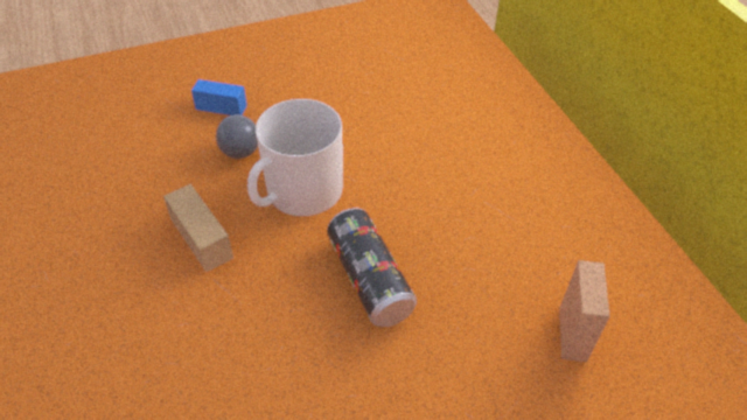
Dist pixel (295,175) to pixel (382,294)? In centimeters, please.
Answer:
17.8
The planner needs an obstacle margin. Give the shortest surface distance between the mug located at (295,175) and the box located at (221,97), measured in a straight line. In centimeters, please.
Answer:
11.9
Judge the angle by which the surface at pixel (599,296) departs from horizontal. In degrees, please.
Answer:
0
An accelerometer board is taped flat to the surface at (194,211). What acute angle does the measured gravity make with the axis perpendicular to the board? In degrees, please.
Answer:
0
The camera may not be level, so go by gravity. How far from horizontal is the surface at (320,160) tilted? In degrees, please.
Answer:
90
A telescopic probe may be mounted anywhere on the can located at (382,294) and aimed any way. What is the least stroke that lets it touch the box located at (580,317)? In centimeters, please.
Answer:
15.4
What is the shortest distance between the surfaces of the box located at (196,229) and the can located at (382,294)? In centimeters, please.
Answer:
10.9
